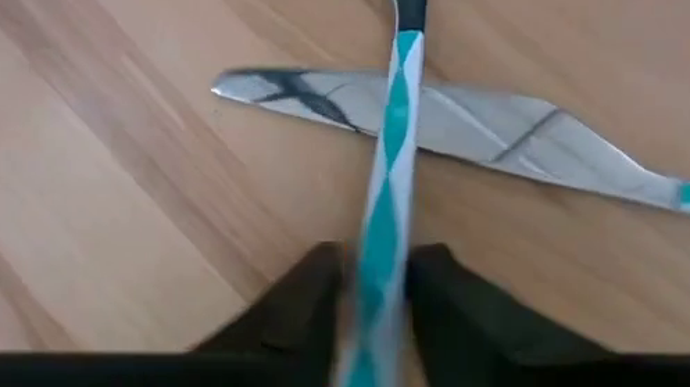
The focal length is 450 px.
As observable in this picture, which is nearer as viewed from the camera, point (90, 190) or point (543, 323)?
point (543, 323)

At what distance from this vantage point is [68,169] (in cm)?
8.8

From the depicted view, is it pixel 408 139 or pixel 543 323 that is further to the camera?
pixel 408 139

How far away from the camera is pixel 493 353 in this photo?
0.06 meters

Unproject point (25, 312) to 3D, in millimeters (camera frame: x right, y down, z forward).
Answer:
(-64, 24, 89)

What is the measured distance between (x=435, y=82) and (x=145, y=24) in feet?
0.19

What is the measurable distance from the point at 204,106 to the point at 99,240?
0.112ft

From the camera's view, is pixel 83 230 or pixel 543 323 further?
pixel 83 230

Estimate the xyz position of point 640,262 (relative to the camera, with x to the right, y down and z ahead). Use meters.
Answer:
(0.058, 0.014, 0.089)

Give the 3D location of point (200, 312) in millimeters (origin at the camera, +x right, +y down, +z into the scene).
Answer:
(-28, 24, 89)

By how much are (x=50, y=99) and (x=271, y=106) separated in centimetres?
4.5

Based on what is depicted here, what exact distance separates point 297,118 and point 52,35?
52 mm

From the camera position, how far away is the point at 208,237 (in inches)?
3.47

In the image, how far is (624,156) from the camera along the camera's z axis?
0.09m

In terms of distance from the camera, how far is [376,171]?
3.73 inches

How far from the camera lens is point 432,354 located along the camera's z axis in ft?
0.29

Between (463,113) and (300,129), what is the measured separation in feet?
0.11

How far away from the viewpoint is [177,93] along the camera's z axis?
0.288 ft

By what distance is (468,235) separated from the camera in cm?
9.2

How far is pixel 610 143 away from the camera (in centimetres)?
8.8
